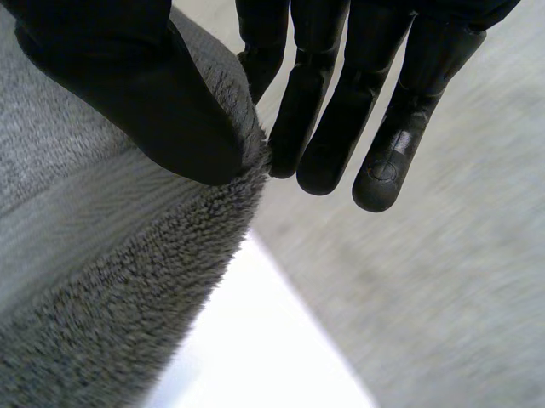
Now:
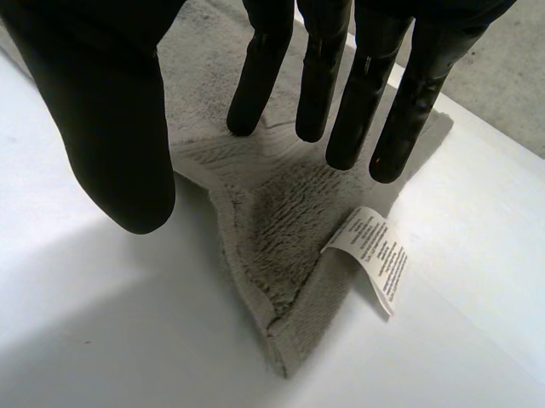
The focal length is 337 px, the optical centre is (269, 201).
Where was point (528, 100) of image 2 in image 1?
[313, 275]
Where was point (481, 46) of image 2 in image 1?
[292, 224]
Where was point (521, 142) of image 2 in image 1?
[305, 303]
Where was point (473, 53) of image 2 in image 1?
[287, 226]
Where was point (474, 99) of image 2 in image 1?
[282, 260]
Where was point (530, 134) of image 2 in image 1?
[311, 300]
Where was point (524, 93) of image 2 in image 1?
[312, 269]
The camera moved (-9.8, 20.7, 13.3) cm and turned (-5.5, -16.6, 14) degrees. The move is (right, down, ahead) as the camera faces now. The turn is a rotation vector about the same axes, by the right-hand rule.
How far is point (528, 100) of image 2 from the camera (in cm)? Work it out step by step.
In image 1: (313, 275)
Lens distortion: small
With the camera's turn undone = (313, 275) rotated by (5.5, 16.6, -14) degrees = (431, 221)
Parallax in y = 221 − 100 = 121 px
Pixels from centre = 221 − 201 = 20 px
Depth = (focal length × move down − pixels from centre × move ahead) ÷ parallax = (337 × 20.7 − 20 × 13.3) ÷ 121 = (6975.9 − 266) ÷ 121 = 6709.9 ÷ 121 = 55.5 cm
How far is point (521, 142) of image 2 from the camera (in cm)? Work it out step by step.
In image 1: (305, 303)
Lens distortion: small
With the camera's turn undone = (305, 303) rotated by (5.5, 16.6, -14) degrees = (429, 251)
Parallax in y = 251 − 142 = 109 px
Pixels from centre = 251 − 201 = 50 px
Depth = (focal length × move down − pixels from centre × move ahead) ÷ parallax = (337 × 20.7 − 50 × 13.3) ÷ 109 = (6975.9 − 665) ÷ 109 = 6310.9 ÷ 109 = 57.9 cm
